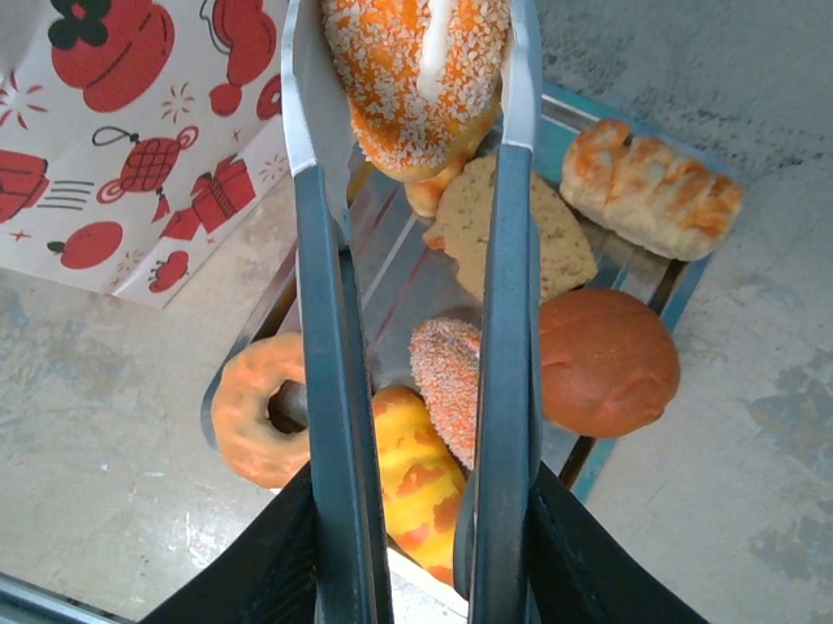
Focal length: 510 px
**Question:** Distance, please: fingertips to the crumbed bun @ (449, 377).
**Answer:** 21.0 centimetres

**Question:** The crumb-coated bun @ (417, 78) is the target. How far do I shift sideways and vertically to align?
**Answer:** 0.2 centimetres to the left, 6.5 centimetres up

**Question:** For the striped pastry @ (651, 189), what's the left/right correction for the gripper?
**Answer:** 14.0 centimetres to the right

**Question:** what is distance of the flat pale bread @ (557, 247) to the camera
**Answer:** 33.8 centimetres

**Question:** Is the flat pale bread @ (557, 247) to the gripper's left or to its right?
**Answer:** right

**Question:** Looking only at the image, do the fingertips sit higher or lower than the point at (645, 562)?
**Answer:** higher

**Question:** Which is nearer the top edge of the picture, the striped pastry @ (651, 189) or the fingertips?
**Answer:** the striped pastry @ (651, 189)

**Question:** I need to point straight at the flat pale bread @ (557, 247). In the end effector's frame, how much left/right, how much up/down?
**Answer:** 8.8 centimetres to the right, 4.8 centimetres down

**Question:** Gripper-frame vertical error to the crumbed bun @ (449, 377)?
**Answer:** 10.4 centimetres down

